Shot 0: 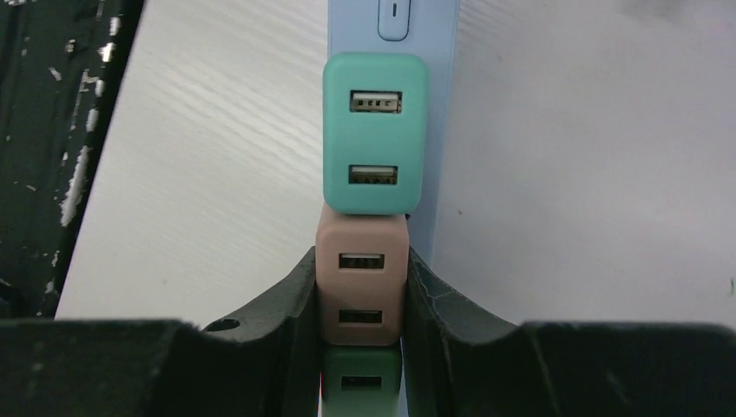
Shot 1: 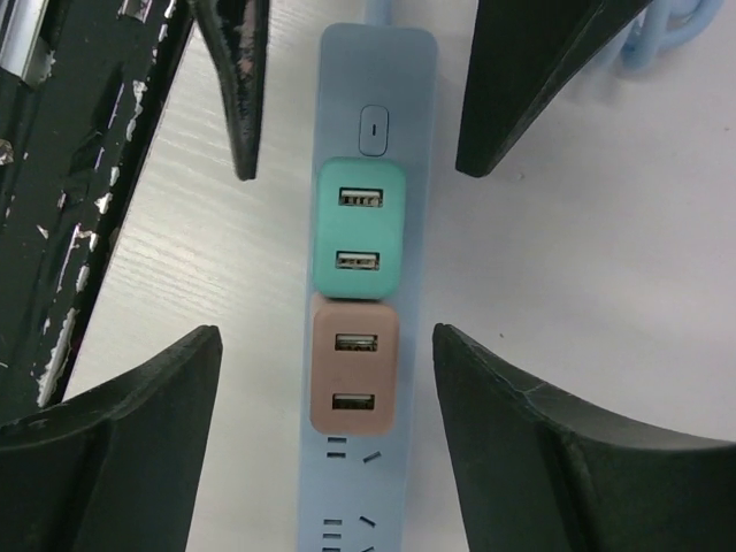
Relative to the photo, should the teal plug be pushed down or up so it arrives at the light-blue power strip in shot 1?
up
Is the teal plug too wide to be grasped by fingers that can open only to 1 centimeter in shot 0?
Yes.
